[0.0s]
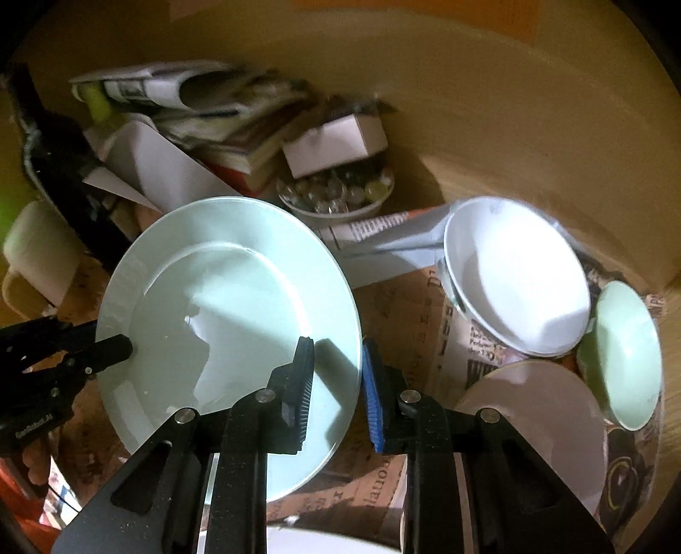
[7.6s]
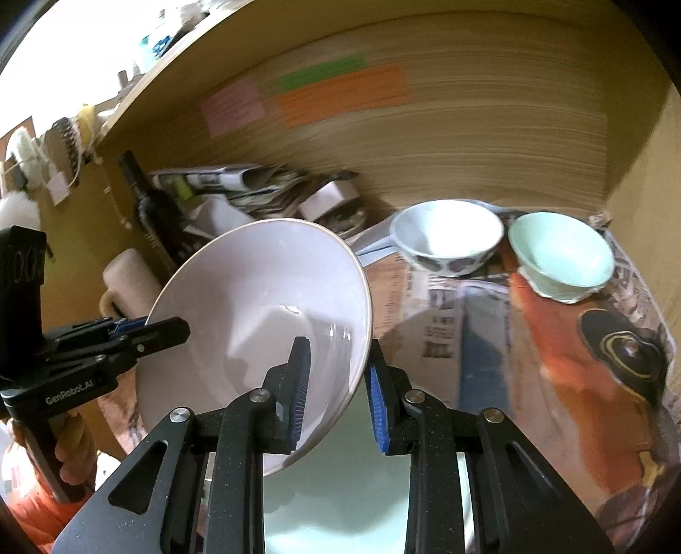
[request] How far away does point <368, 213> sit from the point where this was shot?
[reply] 41.6 centimeters.
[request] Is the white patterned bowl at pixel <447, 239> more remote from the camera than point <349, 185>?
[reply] No.
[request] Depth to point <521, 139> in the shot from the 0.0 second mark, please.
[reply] 17.3 centimeters.
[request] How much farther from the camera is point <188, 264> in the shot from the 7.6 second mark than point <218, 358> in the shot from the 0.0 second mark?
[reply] 3.9 centimeters.
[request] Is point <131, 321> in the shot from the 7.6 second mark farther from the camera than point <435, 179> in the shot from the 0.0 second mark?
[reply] No.
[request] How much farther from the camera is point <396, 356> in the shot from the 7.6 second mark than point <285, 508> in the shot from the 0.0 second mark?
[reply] 12.4 centimeters.
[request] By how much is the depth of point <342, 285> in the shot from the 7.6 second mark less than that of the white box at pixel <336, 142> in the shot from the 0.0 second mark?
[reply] 5.8 centimeters.
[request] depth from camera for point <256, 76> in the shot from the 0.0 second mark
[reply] 17.1 centimeters.
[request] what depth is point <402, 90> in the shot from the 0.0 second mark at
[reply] 19.3 centimeters.
